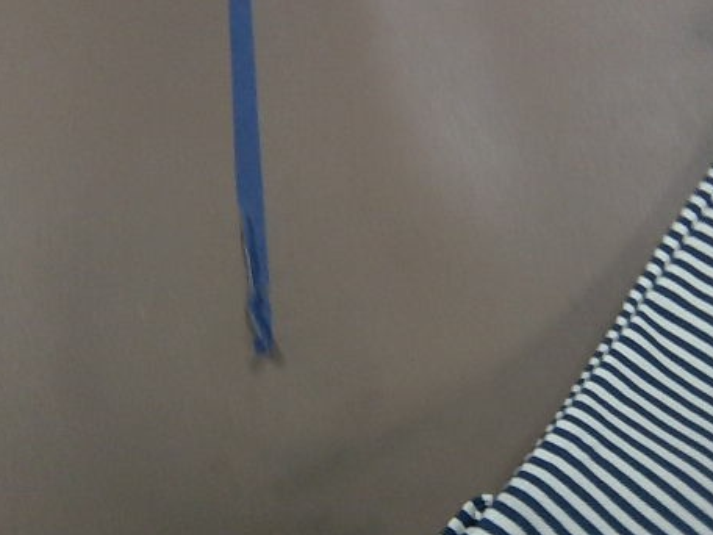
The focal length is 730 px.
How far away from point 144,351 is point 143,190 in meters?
0.065

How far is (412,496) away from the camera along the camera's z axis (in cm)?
22.2

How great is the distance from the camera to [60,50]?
1.030 feet

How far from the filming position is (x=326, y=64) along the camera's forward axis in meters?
0.294

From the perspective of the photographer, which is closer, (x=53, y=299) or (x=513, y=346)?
(x=513, y=346)

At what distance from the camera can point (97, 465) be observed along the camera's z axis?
0.778ft

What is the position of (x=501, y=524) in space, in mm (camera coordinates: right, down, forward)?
(42, 74, 208)

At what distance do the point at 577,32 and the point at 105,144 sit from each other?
0.192 meters

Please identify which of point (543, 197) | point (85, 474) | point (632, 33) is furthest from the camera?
point (632, 33)

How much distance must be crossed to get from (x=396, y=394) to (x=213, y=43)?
0.169m

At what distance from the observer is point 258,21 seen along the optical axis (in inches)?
12.12

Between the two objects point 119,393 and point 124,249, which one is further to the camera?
point 124,249

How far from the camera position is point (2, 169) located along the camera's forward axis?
0.292 metres

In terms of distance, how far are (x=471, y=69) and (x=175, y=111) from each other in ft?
0.389

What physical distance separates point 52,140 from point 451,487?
20.5cm

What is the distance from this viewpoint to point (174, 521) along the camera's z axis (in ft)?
0.744

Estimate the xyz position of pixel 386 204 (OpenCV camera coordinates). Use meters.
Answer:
(0.011, -0.023, 0.265)

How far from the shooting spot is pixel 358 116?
0.282 m

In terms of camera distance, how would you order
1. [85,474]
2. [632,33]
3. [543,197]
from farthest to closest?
[632,33] > [543,197] > [85,474]

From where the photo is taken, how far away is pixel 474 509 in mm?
217

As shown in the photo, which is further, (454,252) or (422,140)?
(422,140)

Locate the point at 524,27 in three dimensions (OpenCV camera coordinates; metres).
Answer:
(0.067, -0.096, 0.292)

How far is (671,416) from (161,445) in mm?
161
